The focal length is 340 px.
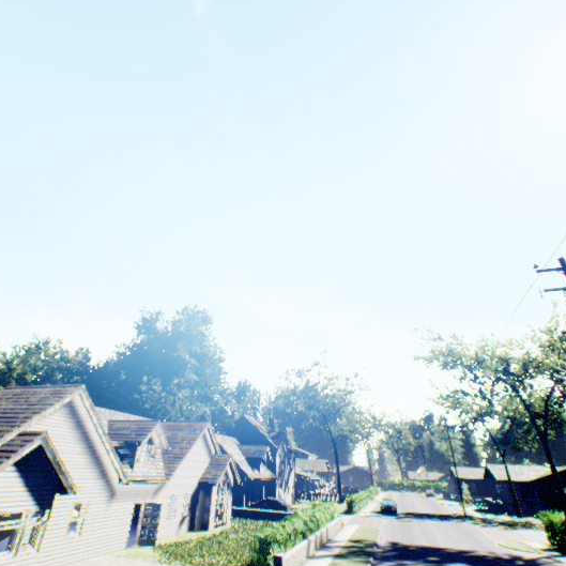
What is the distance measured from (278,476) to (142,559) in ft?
109

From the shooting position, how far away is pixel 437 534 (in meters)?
32.0

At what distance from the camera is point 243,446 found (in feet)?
147

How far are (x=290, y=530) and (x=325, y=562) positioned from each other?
101 inches

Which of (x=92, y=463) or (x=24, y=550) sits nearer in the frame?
(x=24, y=550)

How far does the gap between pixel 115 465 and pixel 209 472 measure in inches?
461

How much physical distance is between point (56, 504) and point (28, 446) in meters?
4.91

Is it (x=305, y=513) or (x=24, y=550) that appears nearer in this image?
(x=24, y=550)

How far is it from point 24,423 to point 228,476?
2123 centimetres

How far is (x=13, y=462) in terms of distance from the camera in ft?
41.9

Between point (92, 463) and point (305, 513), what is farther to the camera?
point (305, 513)

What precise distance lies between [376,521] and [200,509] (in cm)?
2025

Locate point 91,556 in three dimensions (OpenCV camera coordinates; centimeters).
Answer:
(-1008, 1433, 1769)

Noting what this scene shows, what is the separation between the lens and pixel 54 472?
14903 mm

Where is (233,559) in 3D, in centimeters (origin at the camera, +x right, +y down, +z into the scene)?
(-282, 1512, 1911)

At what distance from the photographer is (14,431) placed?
14.0 m

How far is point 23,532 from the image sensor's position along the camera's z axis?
13.4 m

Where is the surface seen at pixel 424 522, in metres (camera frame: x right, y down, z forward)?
(15.10, 26.20, 39.53)

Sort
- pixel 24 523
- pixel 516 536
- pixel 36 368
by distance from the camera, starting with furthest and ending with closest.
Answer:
1. pixel 36 368
2. pixel 516 536
3. pixel 24 523

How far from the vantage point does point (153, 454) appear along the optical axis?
935 inches

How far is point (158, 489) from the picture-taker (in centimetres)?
2345

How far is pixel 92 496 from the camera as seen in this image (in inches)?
713

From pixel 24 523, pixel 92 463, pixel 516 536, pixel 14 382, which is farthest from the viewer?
pixel 14 382
